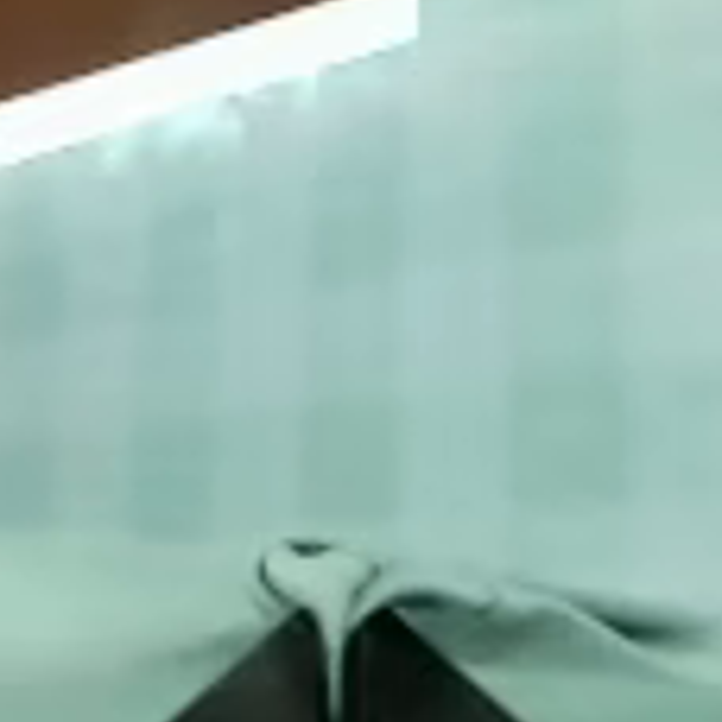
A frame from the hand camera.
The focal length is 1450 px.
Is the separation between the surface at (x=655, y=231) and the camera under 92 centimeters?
yes

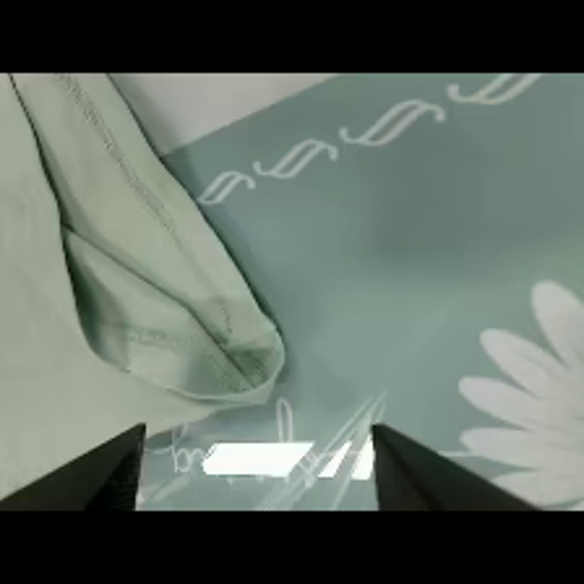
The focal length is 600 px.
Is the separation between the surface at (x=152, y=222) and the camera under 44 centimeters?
yes

